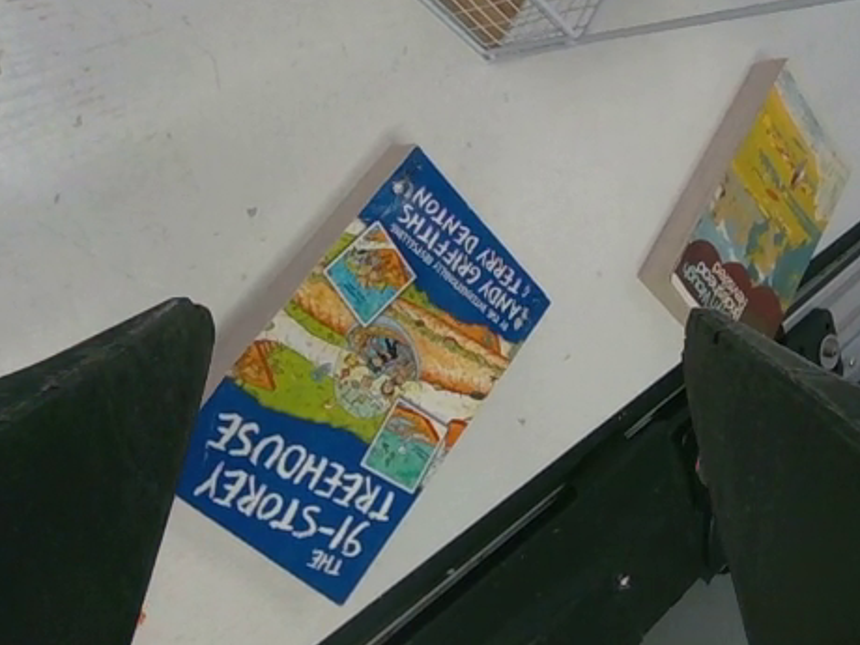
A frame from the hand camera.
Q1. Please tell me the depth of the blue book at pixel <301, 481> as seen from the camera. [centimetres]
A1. 38.4 cm

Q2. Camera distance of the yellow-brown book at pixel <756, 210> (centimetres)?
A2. 57.5 cm

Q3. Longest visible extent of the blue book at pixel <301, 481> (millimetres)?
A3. 195 mm

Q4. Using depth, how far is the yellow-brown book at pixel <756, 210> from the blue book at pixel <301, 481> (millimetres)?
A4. 366 mm

